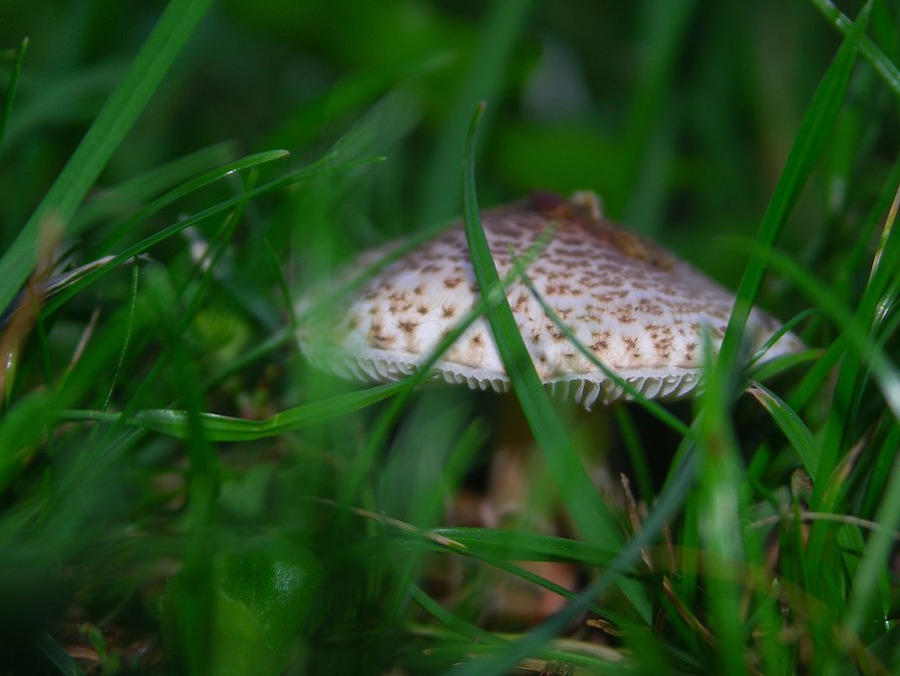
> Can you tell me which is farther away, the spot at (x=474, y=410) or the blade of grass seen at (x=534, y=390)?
The spot at (x=474, y=410).
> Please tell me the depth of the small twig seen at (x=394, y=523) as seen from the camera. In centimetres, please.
9.2 centimeters.
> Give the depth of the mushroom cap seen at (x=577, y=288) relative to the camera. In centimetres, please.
10.1 centimeters.
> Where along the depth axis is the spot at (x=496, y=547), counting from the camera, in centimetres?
8.6 centimeters.
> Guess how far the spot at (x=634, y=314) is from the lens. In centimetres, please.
9.8 centimeters.
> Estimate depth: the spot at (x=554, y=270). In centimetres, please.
10.3 centimeters.
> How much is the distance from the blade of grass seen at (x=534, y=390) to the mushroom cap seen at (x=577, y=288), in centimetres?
1.5 centimeters.
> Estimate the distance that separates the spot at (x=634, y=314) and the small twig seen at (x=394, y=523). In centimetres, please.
2.9 centimeters.
